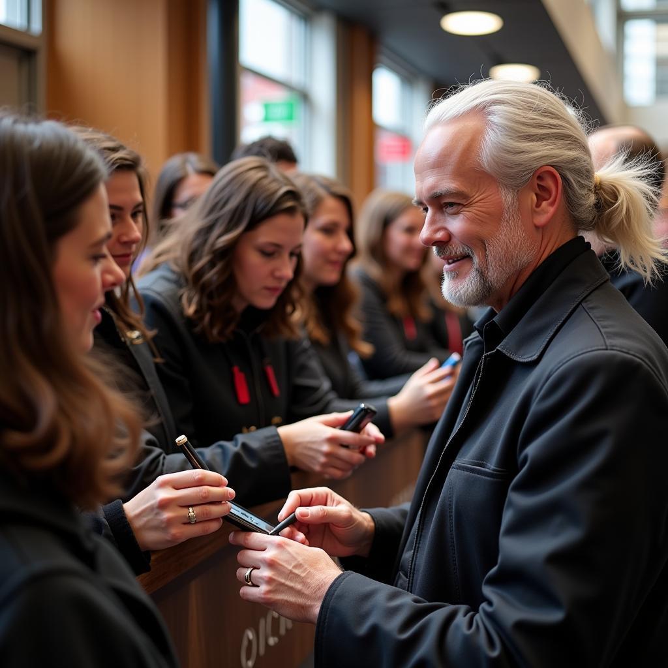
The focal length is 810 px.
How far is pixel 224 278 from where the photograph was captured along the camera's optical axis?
94.3 inches

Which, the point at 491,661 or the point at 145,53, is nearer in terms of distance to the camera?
the point at 491,661

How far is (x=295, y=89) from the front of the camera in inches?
297

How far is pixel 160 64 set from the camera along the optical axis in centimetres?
484

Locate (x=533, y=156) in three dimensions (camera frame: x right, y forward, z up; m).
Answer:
(0.39, 1.61, 0.35)

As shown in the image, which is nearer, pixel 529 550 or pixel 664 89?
pixel 529 550

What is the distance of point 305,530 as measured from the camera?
176cm

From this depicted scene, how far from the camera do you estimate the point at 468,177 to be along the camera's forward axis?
1631mm

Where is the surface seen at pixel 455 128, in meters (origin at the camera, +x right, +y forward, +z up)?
(0.25, 1.65, 0.42)

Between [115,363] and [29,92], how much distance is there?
3.23 meters

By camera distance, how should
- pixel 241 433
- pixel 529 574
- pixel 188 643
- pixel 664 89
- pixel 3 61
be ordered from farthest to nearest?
pixel 664 89
pixel 3 61
pixel 241 433
pixel 188 643
pixel 529 574

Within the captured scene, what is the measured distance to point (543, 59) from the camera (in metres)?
8.56

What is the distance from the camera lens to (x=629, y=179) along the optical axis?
1788 mm

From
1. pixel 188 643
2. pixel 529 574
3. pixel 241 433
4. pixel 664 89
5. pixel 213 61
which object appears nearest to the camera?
pixel 529 574

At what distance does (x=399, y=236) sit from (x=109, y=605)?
3893 millimetres

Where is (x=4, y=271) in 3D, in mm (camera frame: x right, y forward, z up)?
(-369, 911, 70)

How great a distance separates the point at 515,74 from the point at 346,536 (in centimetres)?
788

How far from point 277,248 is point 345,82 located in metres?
5.88

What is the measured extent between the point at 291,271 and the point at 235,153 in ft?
4.59

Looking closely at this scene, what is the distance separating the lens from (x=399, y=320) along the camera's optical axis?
179 inches

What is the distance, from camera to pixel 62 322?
94 centimetres

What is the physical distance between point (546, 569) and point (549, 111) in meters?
0.93

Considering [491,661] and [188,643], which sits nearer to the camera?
[491,661]
